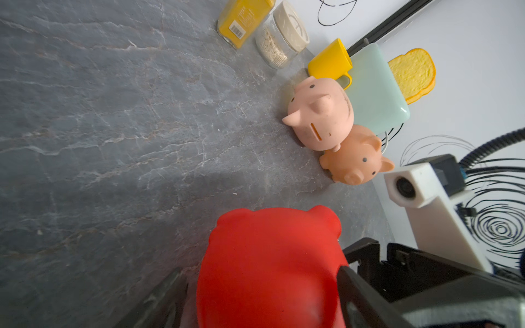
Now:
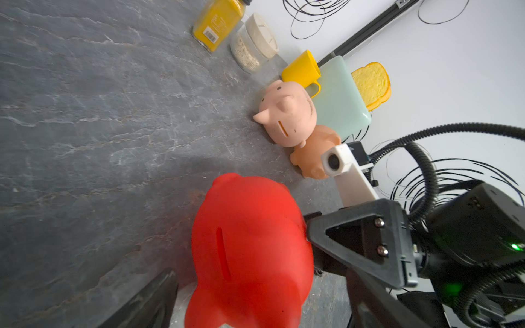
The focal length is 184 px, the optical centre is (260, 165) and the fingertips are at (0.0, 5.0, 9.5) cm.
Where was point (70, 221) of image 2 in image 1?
[99, 262]
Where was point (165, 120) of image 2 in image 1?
[192, 132]
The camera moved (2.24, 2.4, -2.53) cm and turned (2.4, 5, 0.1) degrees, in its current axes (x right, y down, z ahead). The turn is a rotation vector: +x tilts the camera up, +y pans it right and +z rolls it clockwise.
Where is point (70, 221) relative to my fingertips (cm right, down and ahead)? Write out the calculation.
Match in image 1: (99, 262)
Lens distortion: small
Corrected for the turn = (99, 262) rotated by (-2.4, -5, -0.1) degrees = (64, 282)
Shift in y = 282 − 221 = 61 px
Pixels from centre = 282 − 165 = 117 px
Depth = (focal length × move down − pixels from centre × move ahead) ÷ shift = (184 × 2.4 − 117 × (-2.53)) ÷ 61 = (441.6 − (-296.01)) ÷ 61 = 737.61 ÷ 61 = 12.1 cm
Right of the camera ≈ -12.6 cm
Down from the camera ≈ 3.4 cm
From the fingertips = (right, down, depth) − fingertips = (-12.6, 3.4, 12.1) − (0.0, 5.0, 9.5) = (-12.6, -1.6, 2.6) cm
Would the fingertips close on that exact spot? no
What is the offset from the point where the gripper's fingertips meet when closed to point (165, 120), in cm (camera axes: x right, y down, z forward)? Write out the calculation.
Match in image 1: (192, 132)
Lens distortion: small
Corrected for the turn = (192, 132) rotated by (-2.4, -5, -0.1) degrees = (174, 139)
Shift in y = 139 − 120 = 19 px
Pixels from centre = 139 − 165 = -26 px
Depth = (focal length × move down − pixels from centre × move ahead) ÷ shift = (184 × 2.4 − (-26) × (-2.53)) ÷ 19 = (441.6 − 65.78) ÷ 19 = 375.82 ÷ 19 = 19.8 cm
Right of the camera ≈ -10.3 cm
Down from the camera ≈ -4.6 cm
From the fingertips = (right, down, depth) − fingertips = (-10.3, -4.6, 19.8) − (0.0, 5.0, 9.5) = (-10.3, -9.6, 10.3) cm
Would the fingertips close on that exact spot? no
